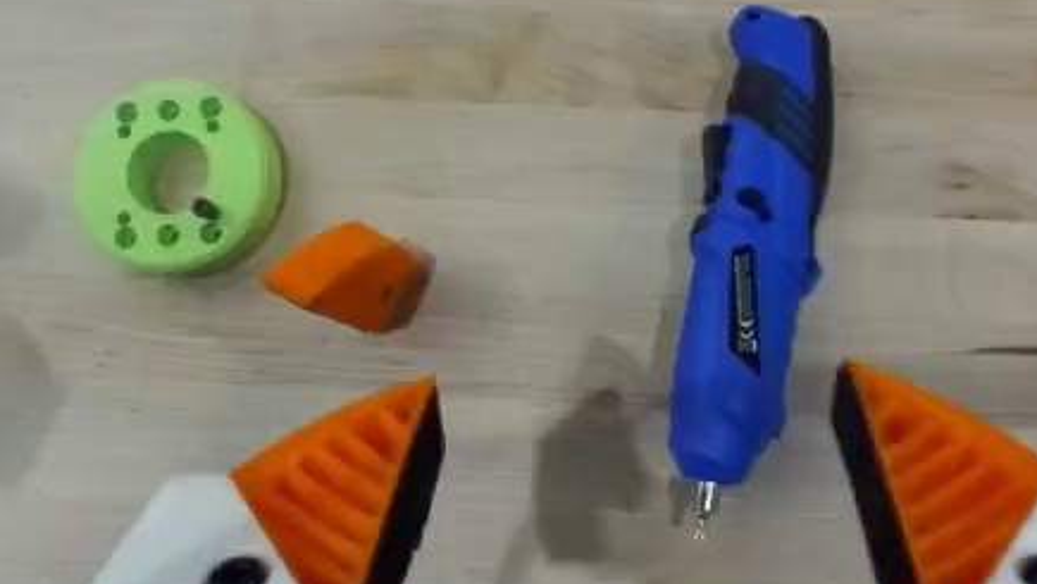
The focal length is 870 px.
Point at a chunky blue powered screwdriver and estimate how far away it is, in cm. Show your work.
Location: (768, 141)
Edge pixels: (726, 485), (785, 12)
Size in pixels = sqrt((785 - 726)**2 + (485 - 12)**2) = 477 px
True size ~ 20.1 cm
Distance = focal length * true size / size in pixels = 870 * 20.1 / 477 = 36.7 cm
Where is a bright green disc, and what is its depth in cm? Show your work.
Location: (175, 115)
Edge pixels: (77, 177), (282, 177)
Size in pixels = 282 - 77 = 205 px
True size ~ 9.0 cm
Distance = focal length * true size / size in pixels = 870 * 9.0 / 205 = 38.2 cm
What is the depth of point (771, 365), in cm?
35.0
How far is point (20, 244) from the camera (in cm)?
40.8
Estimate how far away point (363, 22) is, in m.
0.414
